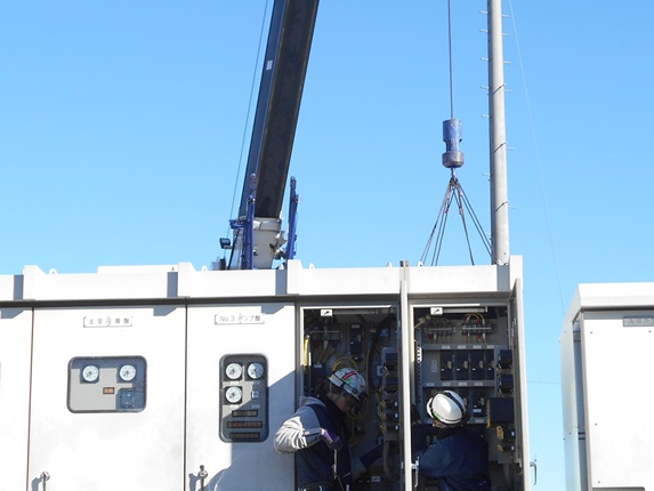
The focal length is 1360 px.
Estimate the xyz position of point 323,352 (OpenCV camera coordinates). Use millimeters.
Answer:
(-31, 972, 12418)

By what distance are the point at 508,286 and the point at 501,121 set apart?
710 cm

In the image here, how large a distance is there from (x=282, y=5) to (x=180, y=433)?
6847mm

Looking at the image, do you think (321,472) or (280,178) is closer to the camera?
(321,472)

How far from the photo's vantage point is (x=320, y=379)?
39.3ft

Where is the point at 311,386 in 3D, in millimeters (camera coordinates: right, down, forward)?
(-140, 1238, 11973)

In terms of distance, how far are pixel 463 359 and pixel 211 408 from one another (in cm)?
226

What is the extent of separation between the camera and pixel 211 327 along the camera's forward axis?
11831 millimetres

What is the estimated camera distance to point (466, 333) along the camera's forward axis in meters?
12.3

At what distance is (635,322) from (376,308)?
2186 millimetres

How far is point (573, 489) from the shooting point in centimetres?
1179

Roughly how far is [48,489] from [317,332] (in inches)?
108

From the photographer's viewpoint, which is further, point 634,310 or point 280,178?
point 280,178

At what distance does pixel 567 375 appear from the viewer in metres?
11.9

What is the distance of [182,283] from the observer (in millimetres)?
11797

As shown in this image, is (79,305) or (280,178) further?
(280,178)

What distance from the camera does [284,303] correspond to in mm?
11836

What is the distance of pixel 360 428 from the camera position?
12330mm

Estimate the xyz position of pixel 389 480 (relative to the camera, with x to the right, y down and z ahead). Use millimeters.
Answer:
(554, 2072, 12053)

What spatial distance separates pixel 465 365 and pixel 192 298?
2.47 metres

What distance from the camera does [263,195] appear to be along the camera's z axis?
1882cm
